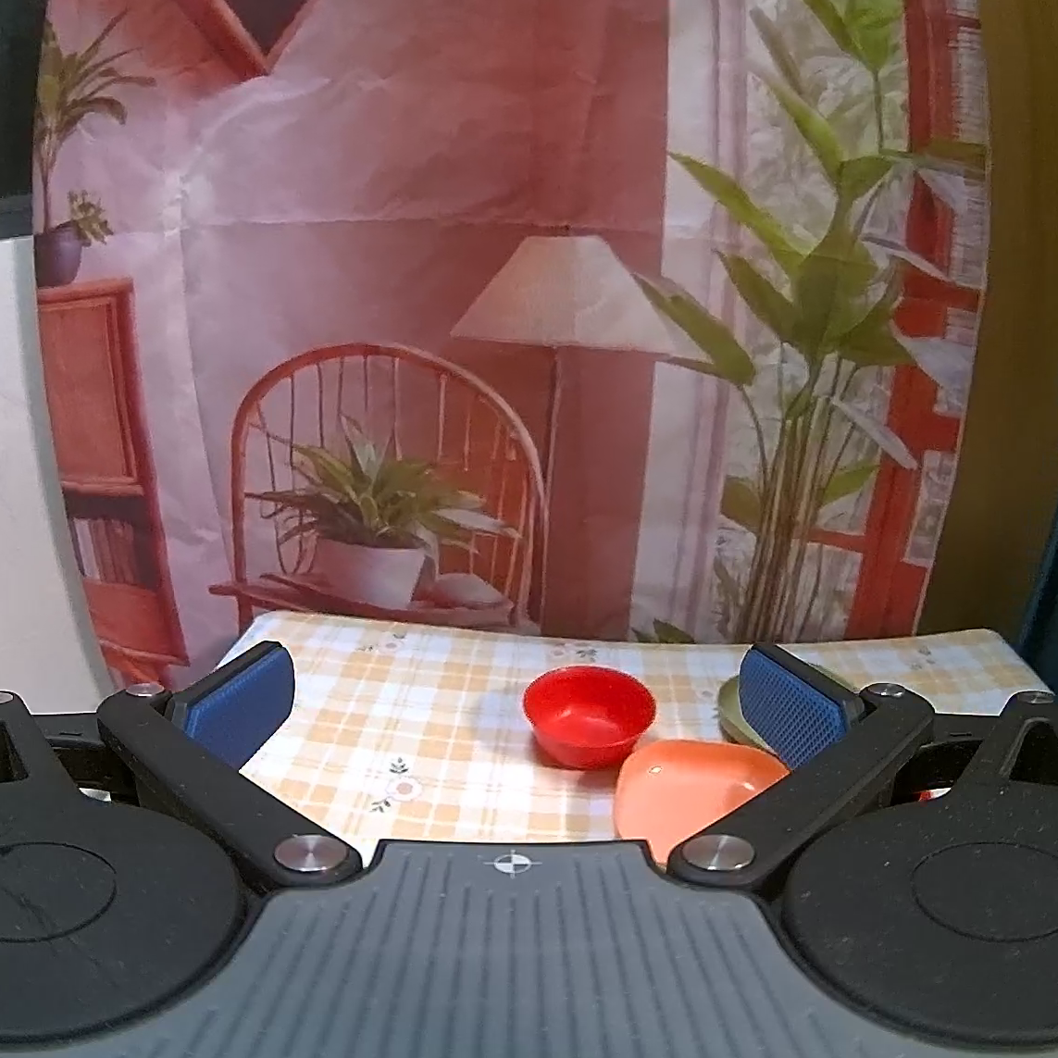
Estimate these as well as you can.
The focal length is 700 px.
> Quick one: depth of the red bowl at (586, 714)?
59.4 centimeters.
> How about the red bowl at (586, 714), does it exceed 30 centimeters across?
No.
